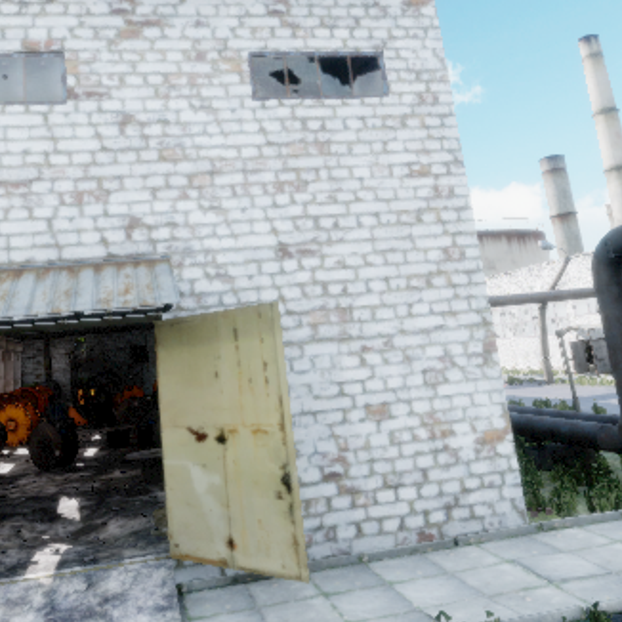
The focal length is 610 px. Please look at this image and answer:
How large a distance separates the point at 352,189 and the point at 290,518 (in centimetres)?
611

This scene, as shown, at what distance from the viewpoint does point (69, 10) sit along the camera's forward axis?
1059 centimetres

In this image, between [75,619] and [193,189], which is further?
[193,189]

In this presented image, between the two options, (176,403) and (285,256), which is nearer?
(176,403)

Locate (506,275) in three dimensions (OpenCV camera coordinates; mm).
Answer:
(15466, -3263, 51738)

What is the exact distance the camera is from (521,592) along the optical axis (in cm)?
935

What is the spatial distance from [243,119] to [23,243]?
4697mm

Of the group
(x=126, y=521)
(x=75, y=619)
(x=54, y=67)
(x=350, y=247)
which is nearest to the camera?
(x=75, y=619)

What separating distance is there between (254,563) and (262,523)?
0.61 metres

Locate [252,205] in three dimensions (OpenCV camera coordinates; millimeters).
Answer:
(-1135, -2049, 11339)

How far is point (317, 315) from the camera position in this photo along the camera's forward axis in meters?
11.5

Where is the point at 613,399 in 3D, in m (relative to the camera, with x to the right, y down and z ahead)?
(13.13, 3.62, 29.68)

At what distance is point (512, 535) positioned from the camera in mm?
11699

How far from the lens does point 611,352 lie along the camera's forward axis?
13.8 metres

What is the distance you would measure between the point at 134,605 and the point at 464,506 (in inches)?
238

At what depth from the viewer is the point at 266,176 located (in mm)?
11459

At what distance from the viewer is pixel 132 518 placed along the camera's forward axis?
13.4m

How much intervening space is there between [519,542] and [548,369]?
99.3ft

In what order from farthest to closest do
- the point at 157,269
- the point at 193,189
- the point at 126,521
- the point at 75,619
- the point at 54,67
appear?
the point at 54,67
the point at 126,521
the point at 193,189
the point at 157,269
the point at 75,619

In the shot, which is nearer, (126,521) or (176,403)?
(176,403)

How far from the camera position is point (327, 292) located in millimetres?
11616

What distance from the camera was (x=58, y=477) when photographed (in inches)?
733

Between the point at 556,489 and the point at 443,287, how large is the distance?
200 inches
